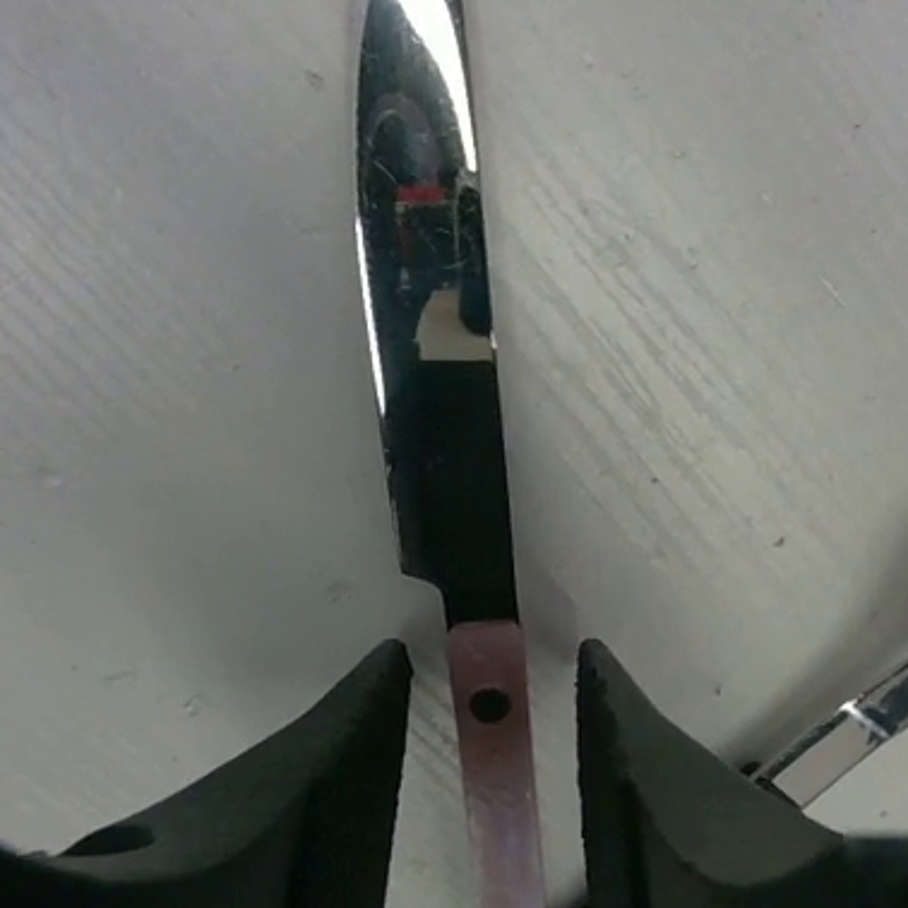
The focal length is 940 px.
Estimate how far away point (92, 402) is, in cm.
13.2
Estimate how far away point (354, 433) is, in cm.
13.8
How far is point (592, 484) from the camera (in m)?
0.14
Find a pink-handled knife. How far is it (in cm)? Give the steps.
Position in the image: (469, 527)
Opposite edges: (402, 556), (510, 545)
Size in the image = sqrt((510 - 402)^2 + (556 - 545)^2) = 109 px
Physical size ≈ 1.6 cm
Depth = focal length * physical size / size in the image = 940 * 1.6 / 109 = 13.8 cm
